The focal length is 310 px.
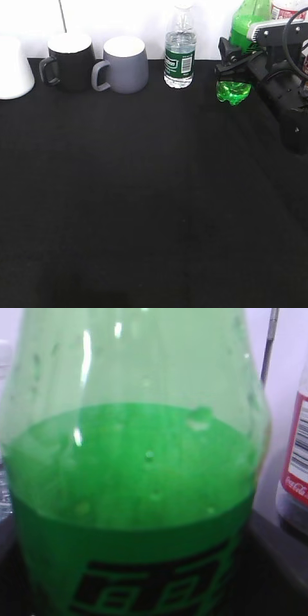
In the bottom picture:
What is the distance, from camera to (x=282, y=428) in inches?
9.59

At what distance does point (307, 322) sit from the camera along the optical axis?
8.43 inches

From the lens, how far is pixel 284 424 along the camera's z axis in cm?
24.2

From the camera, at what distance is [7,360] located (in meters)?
0.15

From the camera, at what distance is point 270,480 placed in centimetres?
26.2

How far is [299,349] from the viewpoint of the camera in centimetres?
22.1

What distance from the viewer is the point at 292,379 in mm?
229

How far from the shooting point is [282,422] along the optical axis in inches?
9.52
